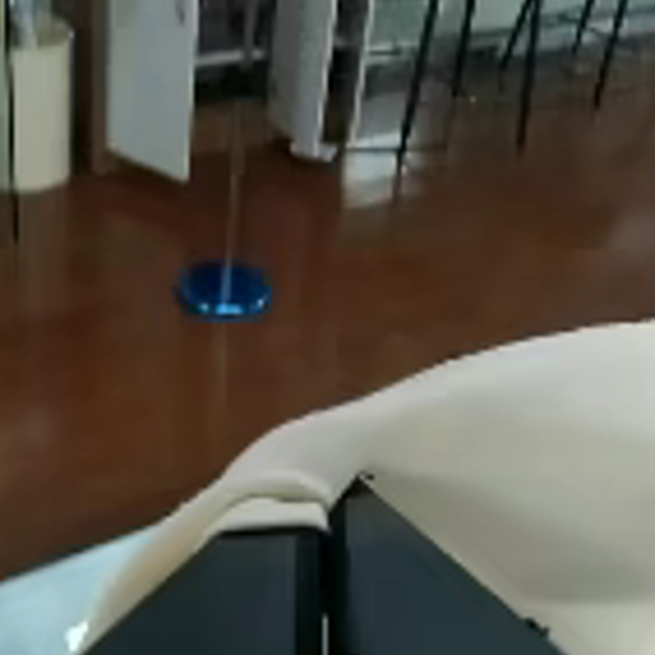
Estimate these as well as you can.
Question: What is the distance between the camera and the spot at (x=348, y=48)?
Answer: 9 ft

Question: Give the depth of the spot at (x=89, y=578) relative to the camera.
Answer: 3 ft

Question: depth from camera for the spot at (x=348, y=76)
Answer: 10 ft

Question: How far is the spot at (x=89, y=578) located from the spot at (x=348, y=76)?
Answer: 7 ft

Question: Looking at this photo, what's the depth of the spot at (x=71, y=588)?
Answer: 3 ft

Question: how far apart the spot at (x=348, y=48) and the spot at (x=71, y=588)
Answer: 7 ft

